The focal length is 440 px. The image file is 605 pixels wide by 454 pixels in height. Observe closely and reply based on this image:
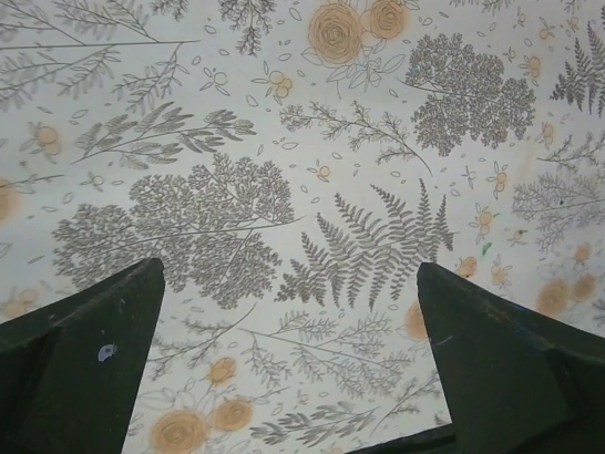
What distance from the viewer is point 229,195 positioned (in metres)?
0.289

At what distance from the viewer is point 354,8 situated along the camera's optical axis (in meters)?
0.290

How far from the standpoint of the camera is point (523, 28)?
343 mm

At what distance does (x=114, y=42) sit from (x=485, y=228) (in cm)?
31.4

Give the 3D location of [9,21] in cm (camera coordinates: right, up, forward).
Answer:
(-15.7, 11.0, 22.5)

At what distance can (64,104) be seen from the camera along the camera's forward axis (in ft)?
0.798

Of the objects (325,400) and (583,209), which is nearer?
(325,400)

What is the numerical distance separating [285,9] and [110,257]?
193 millimetres

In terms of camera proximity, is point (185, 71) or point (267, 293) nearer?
point (185, 71)

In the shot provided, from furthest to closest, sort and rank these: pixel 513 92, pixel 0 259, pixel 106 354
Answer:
pixel 513 92, pixel 0 259, pixel 106 354

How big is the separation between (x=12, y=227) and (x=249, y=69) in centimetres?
17.1

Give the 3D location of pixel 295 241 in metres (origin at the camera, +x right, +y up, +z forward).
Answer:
(-0.005, -0.011, 0.314)

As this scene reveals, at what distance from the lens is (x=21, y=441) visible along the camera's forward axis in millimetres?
73

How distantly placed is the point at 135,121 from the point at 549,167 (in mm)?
343

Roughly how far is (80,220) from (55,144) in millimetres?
47

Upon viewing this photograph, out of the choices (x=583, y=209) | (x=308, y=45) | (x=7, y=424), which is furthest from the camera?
(x=583, y=209)

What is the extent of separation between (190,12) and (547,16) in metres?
0.285

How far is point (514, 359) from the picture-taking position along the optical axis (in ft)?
0.284

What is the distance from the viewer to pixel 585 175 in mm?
403

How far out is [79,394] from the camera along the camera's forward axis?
92 mm

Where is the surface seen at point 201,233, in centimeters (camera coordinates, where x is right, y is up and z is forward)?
(-6.7, -0.4, 28.8)

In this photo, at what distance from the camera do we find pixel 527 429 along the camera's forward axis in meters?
0.082

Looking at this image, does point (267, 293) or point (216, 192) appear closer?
point (216, 192)
